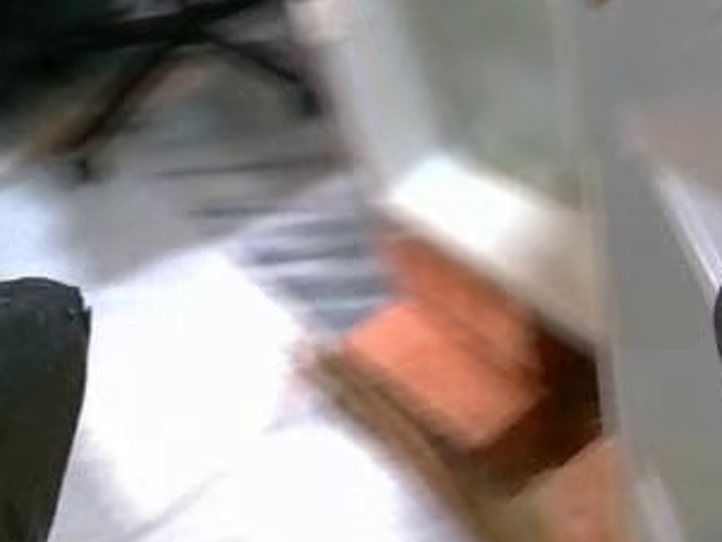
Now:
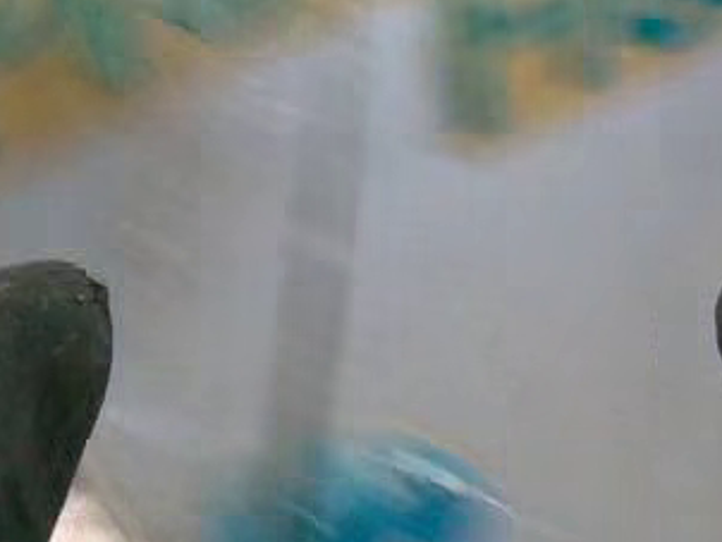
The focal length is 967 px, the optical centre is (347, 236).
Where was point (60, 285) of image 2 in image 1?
on the gripper
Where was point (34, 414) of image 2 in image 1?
on the gripper
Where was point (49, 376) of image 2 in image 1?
on the gripper
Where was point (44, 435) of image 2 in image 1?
on the gripper
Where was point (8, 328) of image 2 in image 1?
on the gripper
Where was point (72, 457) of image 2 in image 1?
on the gripper
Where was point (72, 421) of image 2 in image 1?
on the gripper
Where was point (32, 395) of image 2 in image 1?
on the gripper
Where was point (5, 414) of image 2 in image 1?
on the gripper
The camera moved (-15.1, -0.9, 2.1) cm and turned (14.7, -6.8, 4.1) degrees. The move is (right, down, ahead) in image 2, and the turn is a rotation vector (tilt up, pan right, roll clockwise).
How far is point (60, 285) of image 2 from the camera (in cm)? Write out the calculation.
In image 1: it moves with the camera, so can't triangulate
Depth by eye ≈ 9.5 cm
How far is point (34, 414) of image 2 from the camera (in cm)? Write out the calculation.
In image 1: it moves with the camera, so can't triangulate
Depth by eye ≈ 8.0 cm
